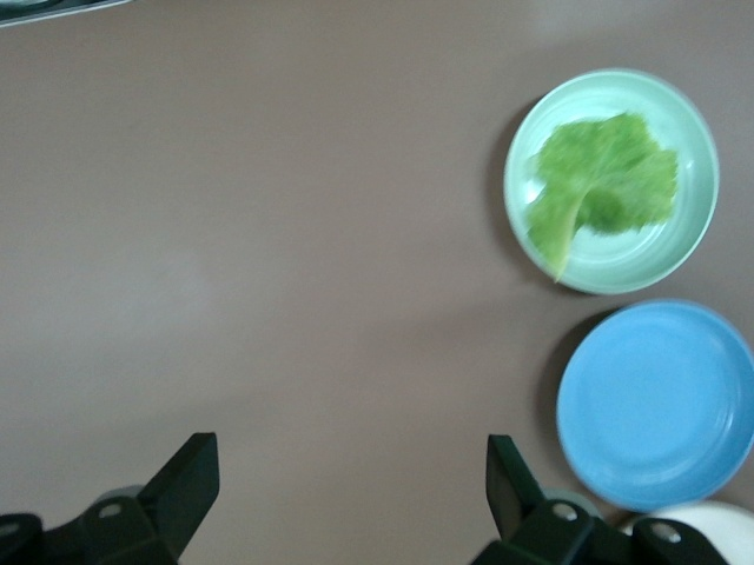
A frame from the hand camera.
### In the robot's wrist image, does the tool tip move up or down to aim at the lettuce?
A: up B: down
A

### The green plate at (629, 261) is the target. How far do I shift sideways and vertically to align?
A: right: 0.25 m, up: 0.06 m B: left: 0.25 m, up: 0.06 m C: left: 0.25 m, down: 0.06 m D: right: 0.25 m, down: 0.06 m
A

### Could you work out how far sideways the hand must move to line up with the lettuce?
A: left: 0.22 m B: right: 0.22 m
B

### Compute the distance between the fingertips and the blue plate at (655, 397).
A: 0.39 m B: 0.75 m
A

### Please report the distance between the lens and the green plate at (629, 261).
A: 0.43 m B: 0.69 m C: 1.77 m D: 1.11 m
A

